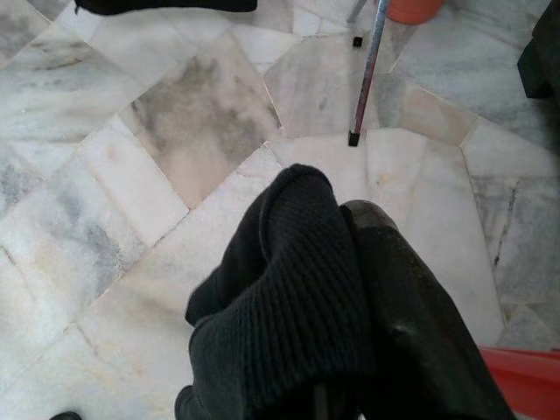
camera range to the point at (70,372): 24.5 inches
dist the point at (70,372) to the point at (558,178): 44.1 inches
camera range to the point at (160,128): 31.7 inches
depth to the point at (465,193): 31.9 inches
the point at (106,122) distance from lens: 31.7 inches
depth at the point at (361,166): 31.7 inches
